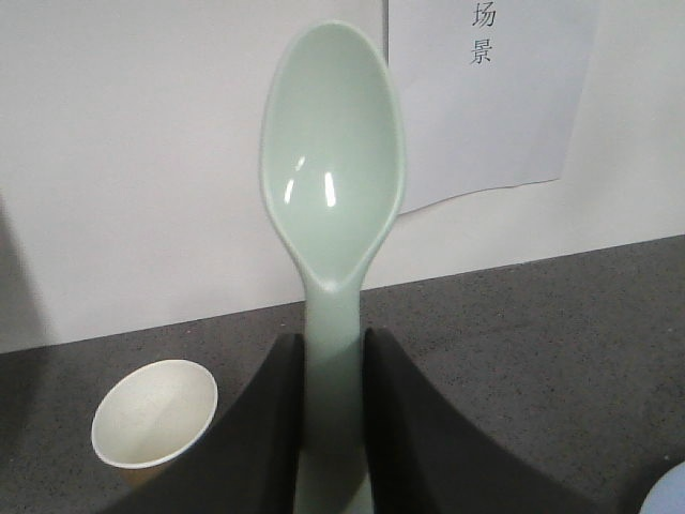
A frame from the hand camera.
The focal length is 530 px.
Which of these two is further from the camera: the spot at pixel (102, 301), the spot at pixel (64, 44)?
the spot at pixel (102, 301)
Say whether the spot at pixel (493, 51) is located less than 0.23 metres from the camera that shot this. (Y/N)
N
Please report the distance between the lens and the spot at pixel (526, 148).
0.563 metres
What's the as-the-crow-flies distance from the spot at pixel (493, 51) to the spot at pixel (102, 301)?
0.498 metres
